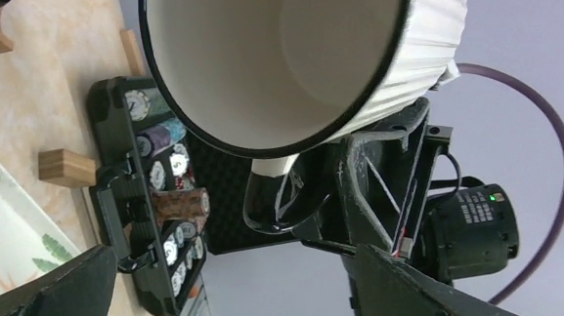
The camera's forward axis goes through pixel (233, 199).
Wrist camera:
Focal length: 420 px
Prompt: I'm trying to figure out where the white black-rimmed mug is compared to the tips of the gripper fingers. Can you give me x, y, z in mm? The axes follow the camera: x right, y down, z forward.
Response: (26, -81, 25)

